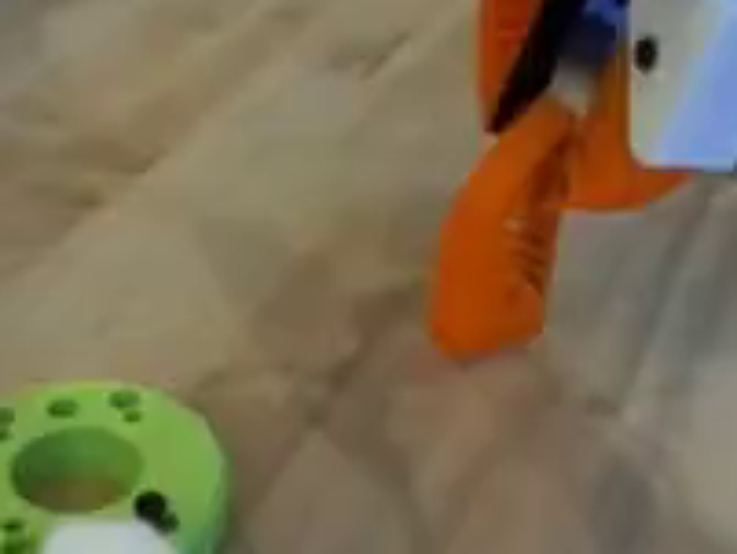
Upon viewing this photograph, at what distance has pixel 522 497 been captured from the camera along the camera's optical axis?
422 mm

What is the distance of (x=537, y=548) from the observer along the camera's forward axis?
1.322 ft

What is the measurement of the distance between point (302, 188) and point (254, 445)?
0.560 ft

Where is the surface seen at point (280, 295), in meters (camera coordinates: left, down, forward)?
(0.033, 0.007, 0.509)

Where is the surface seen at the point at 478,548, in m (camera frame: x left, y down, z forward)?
(-0.034, 0.083, 0.401)

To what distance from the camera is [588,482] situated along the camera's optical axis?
1.409 ft

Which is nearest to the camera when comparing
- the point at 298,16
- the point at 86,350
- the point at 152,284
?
the point at 86,350

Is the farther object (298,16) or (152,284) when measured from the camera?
(298,16)

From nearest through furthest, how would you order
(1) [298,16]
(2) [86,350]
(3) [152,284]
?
(2) [86,350] → (3) [152,284] → (1) [298,16]

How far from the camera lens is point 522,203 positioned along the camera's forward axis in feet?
1.50

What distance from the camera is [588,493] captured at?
426 mm

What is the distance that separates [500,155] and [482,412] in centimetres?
8.8

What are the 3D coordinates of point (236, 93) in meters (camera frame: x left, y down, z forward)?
(0.063, -0.087, 0.651)

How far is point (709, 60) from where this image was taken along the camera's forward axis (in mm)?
372

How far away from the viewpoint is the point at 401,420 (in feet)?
1.48

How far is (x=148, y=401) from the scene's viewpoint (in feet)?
1.37

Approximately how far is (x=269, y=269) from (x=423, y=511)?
0.14m

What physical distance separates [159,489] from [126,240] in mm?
171

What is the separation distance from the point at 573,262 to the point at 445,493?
15.6cm

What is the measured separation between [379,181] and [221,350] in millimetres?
142

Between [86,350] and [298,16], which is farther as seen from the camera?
[298,16]

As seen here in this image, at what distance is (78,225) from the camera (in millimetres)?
539
